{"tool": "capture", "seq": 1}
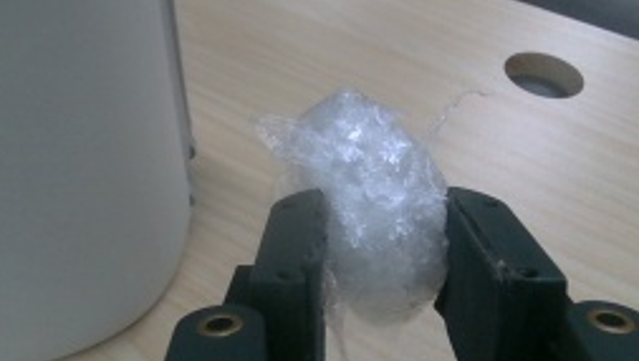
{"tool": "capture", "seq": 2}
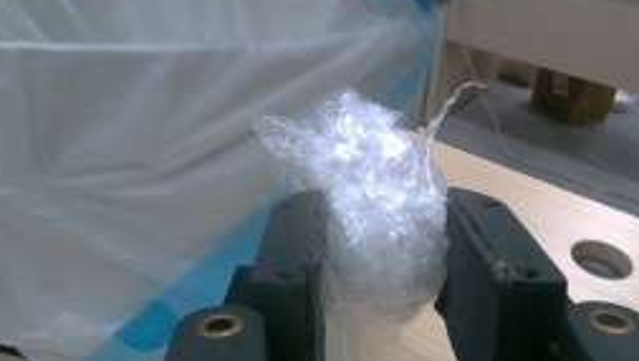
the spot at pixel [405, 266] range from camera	94 mm
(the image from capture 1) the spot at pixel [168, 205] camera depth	195 mm
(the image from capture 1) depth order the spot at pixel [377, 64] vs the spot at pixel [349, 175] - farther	the spot at pixel [377, 64]
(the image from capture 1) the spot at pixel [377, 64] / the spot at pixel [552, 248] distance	151 mm
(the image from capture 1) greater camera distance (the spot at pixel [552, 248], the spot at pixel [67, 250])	the spot at pixel [552, 248]
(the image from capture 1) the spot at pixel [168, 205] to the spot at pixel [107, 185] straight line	35 mm
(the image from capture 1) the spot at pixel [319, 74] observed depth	323 mm
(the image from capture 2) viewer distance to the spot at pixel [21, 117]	171 mm
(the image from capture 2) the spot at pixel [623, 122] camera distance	1880 mm
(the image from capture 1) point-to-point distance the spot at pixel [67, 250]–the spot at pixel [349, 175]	105 mm
